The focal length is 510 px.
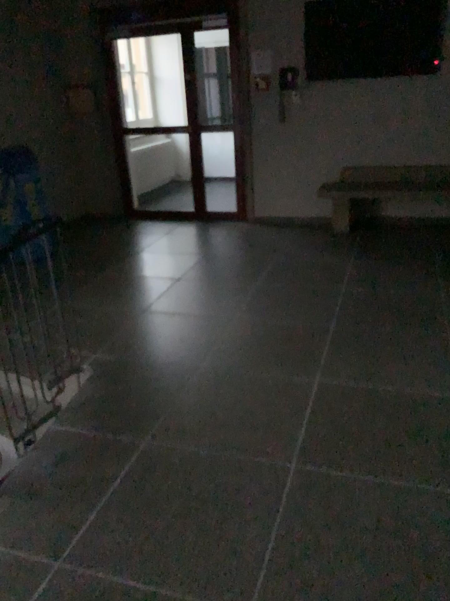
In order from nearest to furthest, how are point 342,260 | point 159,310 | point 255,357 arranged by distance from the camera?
point 255,357 → point 159,310 → point 342,260

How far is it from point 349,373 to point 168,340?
1148mm

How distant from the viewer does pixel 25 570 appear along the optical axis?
67.2 inches

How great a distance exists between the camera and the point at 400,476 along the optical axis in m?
2.00

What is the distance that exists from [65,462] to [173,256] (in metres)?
2.79

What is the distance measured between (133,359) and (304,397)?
107 cm

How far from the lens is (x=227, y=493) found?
1982mm

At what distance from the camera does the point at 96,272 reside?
453 cm

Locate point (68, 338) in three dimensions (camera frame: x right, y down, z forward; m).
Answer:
(-1.03, 0.29, 3.34)

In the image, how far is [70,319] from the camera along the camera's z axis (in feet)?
11.9

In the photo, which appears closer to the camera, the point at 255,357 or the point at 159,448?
the point at 159,448

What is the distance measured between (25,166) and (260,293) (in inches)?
104

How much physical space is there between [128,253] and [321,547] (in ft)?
12.1

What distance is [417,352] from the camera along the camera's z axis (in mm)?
2889

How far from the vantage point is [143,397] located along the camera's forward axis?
2656mm

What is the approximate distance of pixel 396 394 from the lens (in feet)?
8.25

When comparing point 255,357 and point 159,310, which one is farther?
point 159,310

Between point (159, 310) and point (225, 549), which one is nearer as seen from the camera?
point (225, 549)

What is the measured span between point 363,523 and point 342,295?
2.12 m

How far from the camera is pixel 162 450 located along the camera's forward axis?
224cm

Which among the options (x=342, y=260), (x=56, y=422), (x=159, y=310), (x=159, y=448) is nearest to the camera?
(x=159, y=448)

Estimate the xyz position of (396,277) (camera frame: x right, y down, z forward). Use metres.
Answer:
(1.36, -0.13, 4.00)

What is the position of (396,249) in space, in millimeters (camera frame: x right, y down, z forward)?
(1552, -406, 4555)
